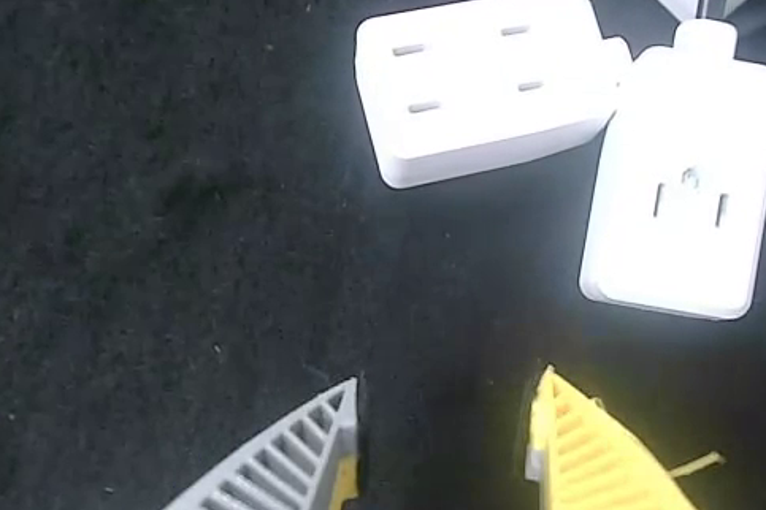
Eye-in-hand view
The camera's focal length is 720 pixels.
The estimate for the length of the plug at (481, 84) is 52 millimetres.
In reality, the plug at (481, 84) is 32 millimetres wide.
